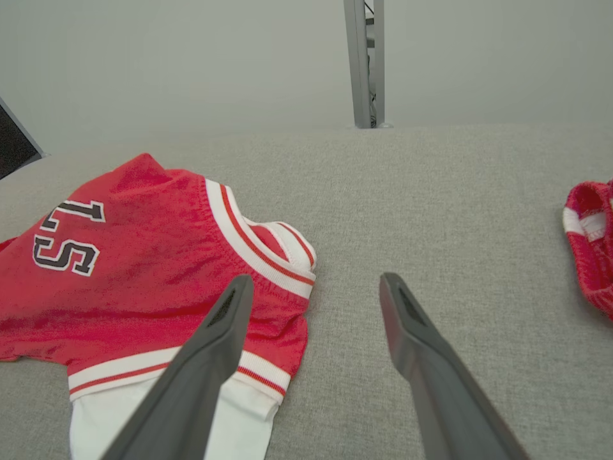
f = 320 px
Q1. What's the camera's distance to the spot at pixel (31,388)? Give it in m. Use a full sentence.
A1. The spot at pixel (31,388) appears at a camera distance of 0.210 m.

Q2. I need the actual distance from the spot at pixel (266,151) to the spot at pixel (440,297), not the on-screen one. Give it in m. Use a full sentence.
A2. Between the spot at pixel (266,151) and the spot at pixel (440,297), the distance is 0.279 m.

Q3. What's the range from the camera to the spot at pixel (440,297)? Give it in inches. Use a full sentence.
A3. Relative to the camera, the spot at pixel (440,297) sits at a depth of 7.7 in.

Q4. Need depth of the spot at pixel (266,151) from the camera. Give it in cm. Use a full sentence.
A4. The z-distance from the camera to the spot at pixel (266,151) is 39.7 cm.

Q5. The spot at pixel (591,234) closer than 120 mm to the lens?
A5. No.

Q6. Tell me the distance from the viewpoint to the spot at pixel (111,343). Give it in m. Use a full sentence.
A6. The depth of the spot at pixel (111,343) is 0.206 m.

